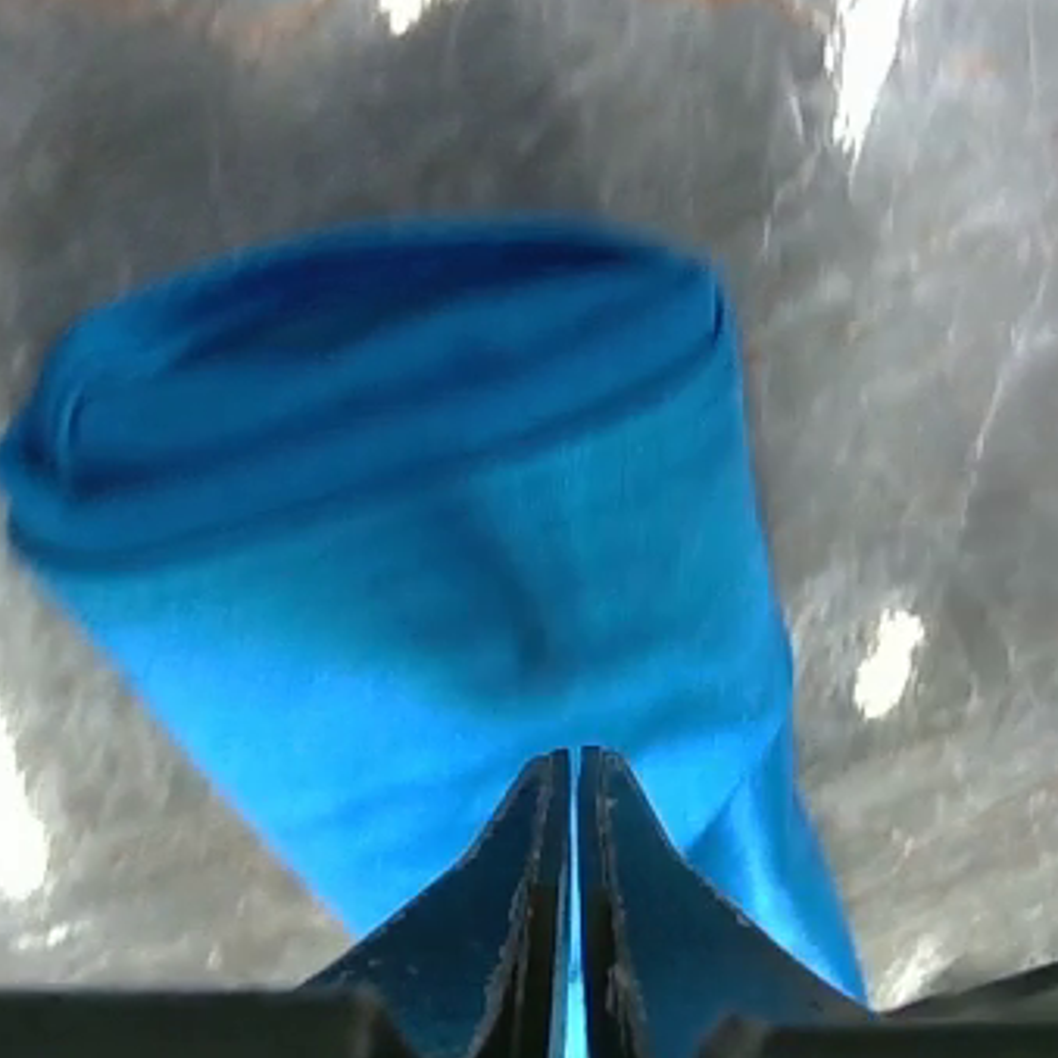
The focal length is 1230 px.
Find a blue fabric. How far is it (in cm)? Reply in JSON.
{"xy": [391, 497], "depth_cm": 14.0}
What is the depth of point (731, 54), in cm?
13.6
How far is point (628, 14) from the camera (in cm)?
12.8
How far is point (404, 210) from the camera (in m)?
0.14
